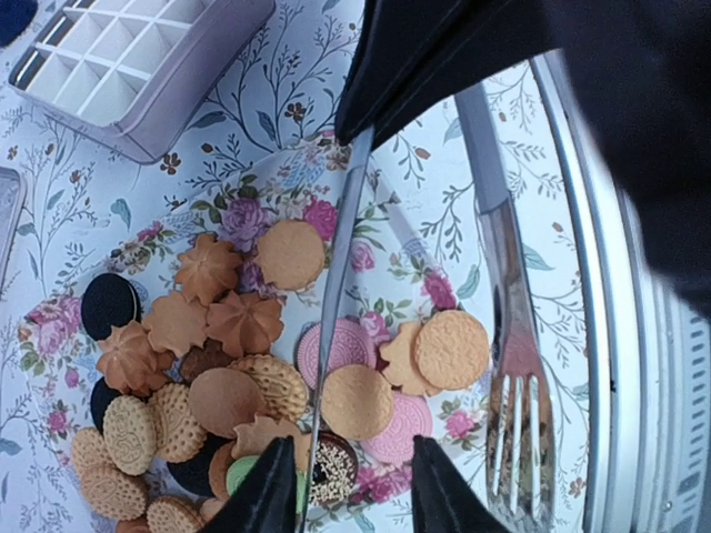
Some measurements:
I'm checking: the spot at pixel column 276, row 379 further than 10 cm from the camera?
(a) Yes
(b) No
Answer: (a)
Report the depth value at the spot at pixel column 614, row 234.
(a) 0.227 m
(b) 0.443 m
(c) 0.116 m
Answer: (a)
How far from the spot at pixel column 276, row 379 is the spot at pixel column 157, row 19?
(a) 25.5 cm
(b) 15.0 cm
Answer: (a)
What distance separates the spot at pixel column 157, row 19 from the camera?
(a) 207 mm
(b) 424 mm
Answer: (a)
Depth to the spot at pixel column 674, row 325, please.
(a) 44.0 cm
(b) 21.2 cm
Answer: (b)
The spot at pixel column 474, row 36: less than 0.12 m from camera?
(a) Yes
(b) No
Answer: (a)
